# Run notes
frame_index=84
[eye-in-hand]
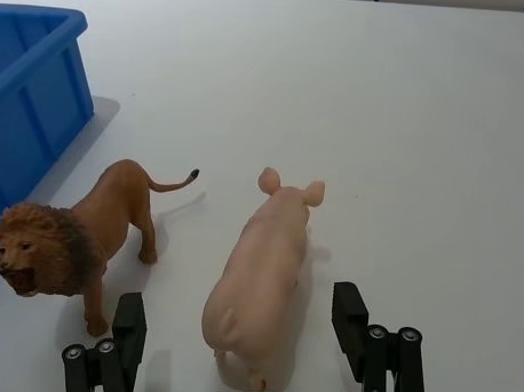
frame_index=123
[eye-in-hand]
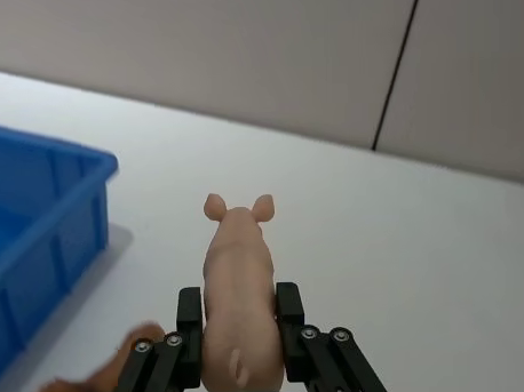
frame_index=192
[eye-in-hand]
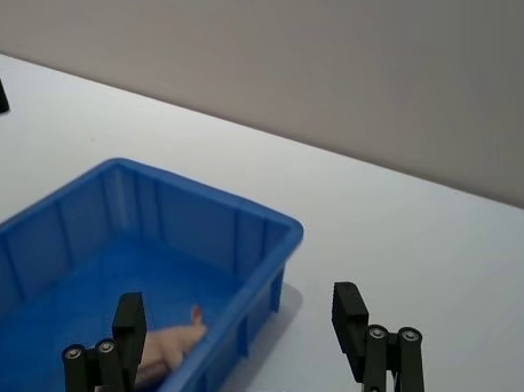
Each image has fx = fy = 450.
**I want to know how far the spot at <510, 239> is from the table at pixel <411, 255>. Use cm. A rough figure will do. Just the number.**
10

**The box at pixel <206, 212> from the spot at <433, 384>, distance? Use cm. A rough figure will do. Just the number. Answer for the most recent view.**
19

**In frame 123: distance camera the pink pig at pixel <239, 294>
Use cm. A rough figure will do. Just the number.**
16

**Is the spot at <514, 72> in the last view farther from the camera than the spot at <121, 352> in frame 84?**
yep

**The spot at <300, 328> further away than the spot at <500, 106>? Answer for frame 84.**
nope

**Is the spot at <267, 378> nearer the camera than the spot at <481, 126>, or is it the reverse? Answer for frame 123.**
spot at <267, 378>

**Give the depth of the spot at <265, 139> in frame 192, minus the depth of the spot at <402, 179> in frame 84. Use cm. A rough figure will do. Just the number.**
28

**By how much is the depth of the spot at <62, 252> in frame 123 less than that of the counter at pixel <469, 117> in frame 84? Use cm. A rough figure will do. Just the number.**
6

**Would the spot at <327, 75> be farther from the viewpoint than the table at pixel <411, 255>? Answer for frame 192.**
yep

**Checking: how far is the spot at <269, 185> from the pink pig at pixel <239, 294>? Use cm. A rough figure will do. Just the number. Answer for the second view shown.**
28

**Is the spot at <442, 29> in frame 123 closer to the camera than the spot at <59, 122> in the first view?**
nope

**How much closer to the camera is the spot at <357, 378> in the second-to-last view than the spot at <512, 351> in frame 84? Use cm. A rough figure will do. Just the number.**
7

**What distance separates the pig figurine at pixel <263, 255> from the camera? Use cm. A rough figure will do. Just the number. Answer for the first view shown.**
18

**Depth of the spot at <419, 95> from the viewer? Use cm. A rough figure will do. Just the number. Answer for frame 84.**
34

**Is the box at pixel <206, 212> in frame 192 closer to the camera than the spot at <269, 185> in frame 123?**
yep

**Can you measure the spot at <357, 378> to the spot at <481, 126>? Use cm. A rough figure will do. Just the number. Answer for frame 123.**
42

